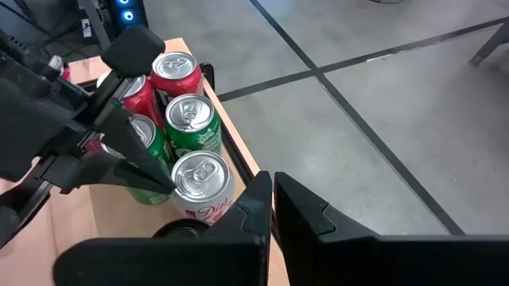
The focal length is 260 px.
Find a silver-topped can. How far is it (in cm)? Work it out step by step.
Pixel: (192, 116)
Opposite edges: (165, 128), (220, 122)
Apparent size = √((220 - 165)² + (128 - 122)²) = 55 px
Real size ≈ 6.0 cm
Distance from the camera = focal length × real size / apparent size = 260 × 6.0 / 55 = 28.4 cm
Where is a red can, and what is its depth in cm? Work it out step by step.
Pixel: (176, 78)
Opposite edges: (151, 75), (201, 72)
Apparent size = √((201 - 151)² + (75 - 72)²) = 50 px
Real size ≈ 6.2 cm
Distance from the camera = focal length × real size / apparent size = 260 × 6.2 / 50 = 32.2 cm
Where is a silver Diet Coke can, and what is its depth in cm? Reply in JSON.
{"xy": [202, 195], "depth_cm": 23.5}
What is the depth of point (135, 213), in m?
0.453
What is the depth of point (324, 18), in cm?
248.3
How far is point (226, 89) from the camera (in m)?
1.859
